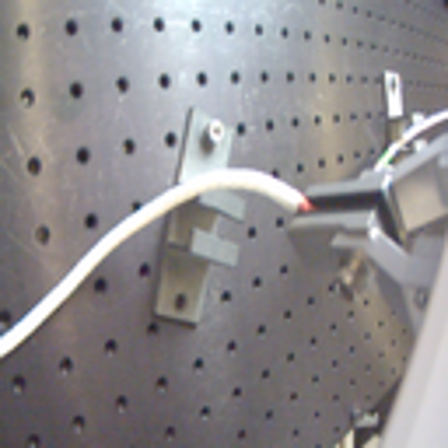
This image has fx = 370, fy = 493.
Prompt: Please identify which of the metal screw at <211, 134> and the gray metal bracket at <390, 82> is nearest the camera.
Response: The metal screw.

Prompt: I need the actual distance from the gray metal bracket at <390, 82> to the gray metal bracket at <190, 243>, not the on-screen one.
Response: Around 259 mm.

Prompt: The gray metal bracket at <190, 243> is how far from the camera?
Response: Around 171 mm.

